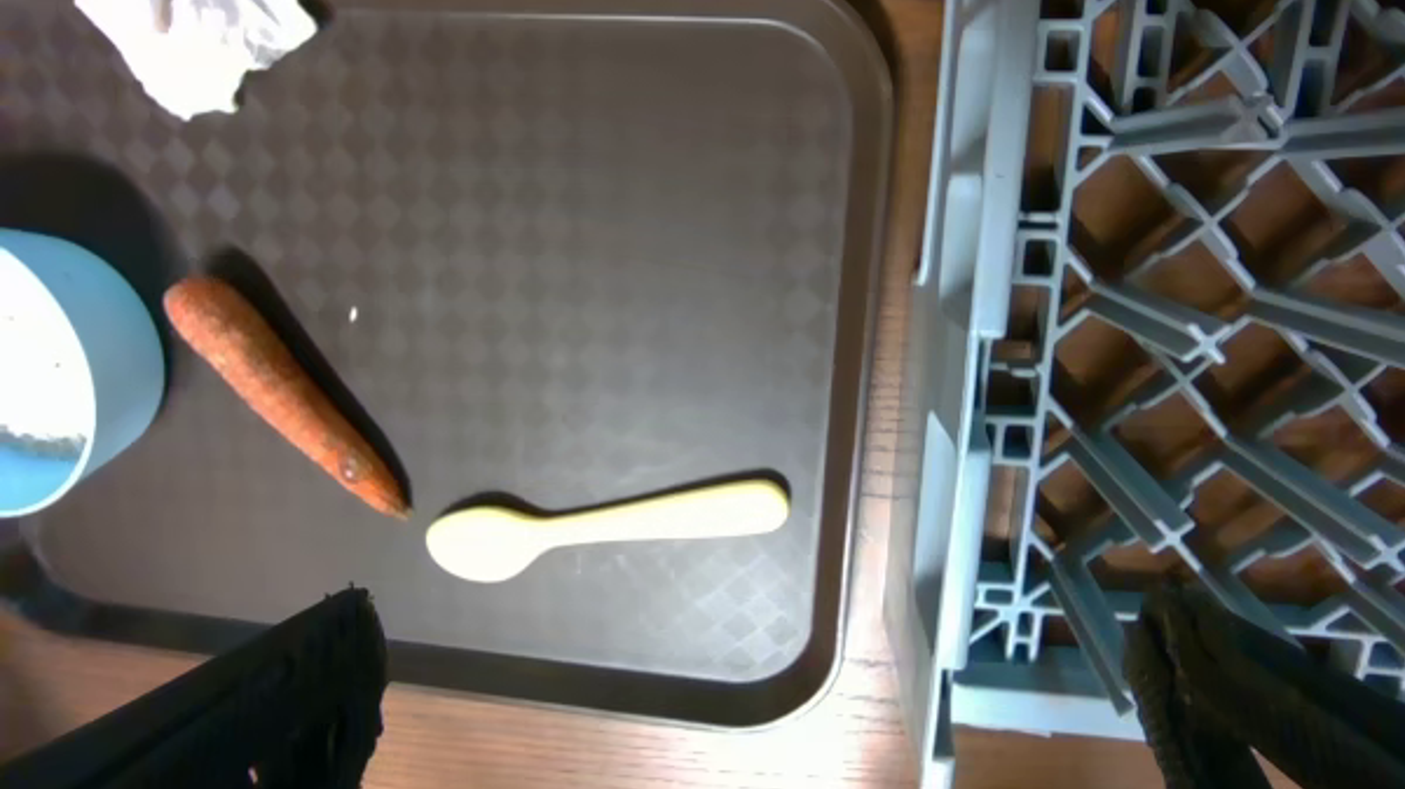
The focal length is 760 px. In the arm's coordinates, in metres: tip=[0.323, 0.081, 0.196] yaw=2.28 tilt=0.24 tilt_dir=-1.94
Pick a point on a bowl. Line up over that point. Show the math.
Bowl: pixel (80, 342)
Going straight down, the gripper lands at: (807, 352)
Error right in the picture ~ -0.274 m
Error up in the picture ~ 0.005 m
Picture right, in the arm's axes = (cos(yaw), sin(yaw)) = (cos(2.28), sin(2.28)) = (-0.651, 0.759)
Picture up, in the arm's axes = (-sin(yaw), cos(yaw)) = (-0.759, -0.651)
Move = error right * picture right + error up * picture up = -0.274 * (-0.651, 0.759) + 0.005 * (-0.759, -0.651) = (0.175, -0.211) m
New position = tip + move = (0.323, 0.081) + (0.175, -0.211) = (0.498, -0.130) m
Length of the move = sqrt(0.175**2 + (-0.211)**2) = 0.274 m
Lined up before the move (within 0.02 m)? 0.274 >= 0.02, so no
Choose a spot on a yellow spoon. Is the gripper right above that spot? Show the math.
Yellow spoon: pixel (485, 539)
Going straight down, the gripper lands at: (807, 352)
Error right in the picture ~ -0.135 m
Error up in the picture ~ -0.084 m
Picture right, in the arm's axes = (cos(yaw), sin(yaw)) = (cos(2.28), sin(2.28)) = (-0.651, 0.759)
Picture up, in the arm's axes = (-sin(yaw), cos(yaw)) = (-0.759, -0.651)
Move = error right * picture right + error up * picture up = -0.135 * (-0.651, 0.759) + (-0.084) * (-0.759, -0.651) = (0.152, -0.048) m
New position = tip + move = (0.323, 0.081) + (0.152, -0.048) = (0.475, 0.033) m
Length of the move = sqrt(0.152**2 + (-0.048)**2) = 0.159 m
Lined up (within 0.02 m)? 0.159 >= 0.02, so no
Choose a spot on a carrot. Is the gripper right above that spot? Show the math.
Carrot: pixel (221, 326)
Going straight down, the gripper lands at: (807, 352)
Error right in the picture ~ -0.229 m
Error up in the picture ~ 0.009 m
Picture right, in the arm's axes = (cos(yaw), sin(yaw)) = (cos(2.28), sin(2.28)) = (-0.651, 0.759)
Picture up, in the arm's axes = (-sin(yaw), cos(yaw)) = (-0.759, -0.651)
Move = error right * picture right + error up * picture up = -0.229 * (-0.651, 0.759) + 0.009 * (-0.759, -0.651) = (0.142, -0.180) m
New position = tip + move = (0.323, 0.081) + (0.142, -0.180) = (0.465, -0.099) m
Length of the move = sqrt(0.142**2 + (-0.180)**2) = 0.229 m
Lined up (within 0.02 m)? 0.229 >= 0.02, so no
